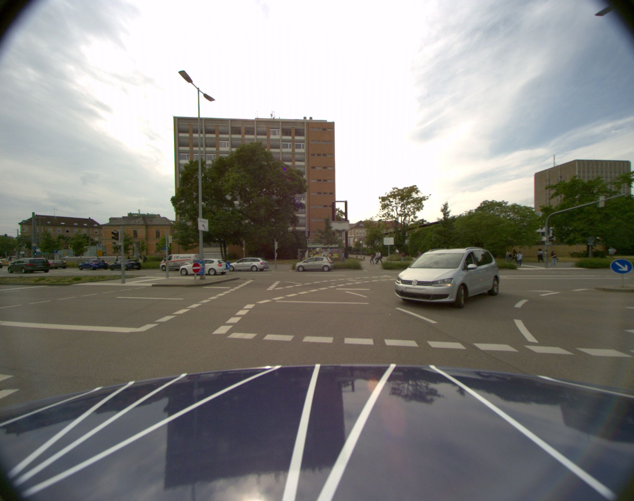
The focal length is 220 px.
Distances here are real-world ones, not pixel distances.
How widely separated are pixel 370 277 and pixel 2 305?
1736 centimetres

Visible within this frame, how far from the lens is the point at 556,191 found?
34.3m

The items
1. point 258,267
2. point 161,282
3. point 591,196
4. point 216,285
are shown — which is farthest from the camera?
point 591,196

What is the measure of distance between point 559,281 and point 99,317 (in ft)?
68.0

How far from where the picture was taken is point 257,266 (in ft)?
75.1

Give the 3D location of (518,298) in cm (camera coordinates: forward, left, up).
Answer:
(804, -722, -162)

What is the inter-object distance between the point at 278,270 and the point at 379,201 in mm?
35506

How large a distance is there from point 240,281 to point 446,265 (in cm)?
1199

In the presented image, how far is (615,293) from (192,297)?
16.7 metres

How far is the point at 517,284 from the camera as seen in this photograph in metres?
11.8

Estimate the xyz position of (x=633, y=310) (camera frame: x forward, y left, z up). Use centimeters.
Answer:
(616, -872, -158)

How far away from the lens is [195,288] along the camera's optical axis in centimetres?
1172

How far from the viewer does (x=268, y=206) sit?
33415 millimetres

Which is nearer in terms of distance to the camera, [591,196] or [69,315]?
[69,315]

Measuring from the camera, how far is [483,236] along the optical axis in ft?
90.6

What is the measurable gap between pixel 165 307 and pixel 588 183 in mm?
47447

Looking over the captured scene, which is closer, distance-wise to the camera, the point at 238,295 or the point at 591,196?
the point at 238,295

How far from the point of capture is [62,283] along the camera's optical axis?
1462 centimetres

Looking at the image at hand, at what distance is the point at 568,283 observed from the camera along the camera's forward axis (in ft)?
39.0

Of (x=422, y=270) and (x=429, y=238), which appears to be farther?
(x=429, y=238)

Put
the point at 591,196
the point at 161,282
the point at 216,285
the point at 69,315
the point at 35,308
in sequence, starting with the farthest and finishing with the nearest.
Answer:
the point at 591,196 > the point at 161,282 > the point at 216,285 > the point at 35,308 > the point at 69,315

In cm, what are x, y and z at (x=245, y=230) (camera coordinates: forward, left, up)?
(3268, 1062, 326)

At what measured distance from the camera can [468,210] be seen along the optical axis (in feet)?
97.2
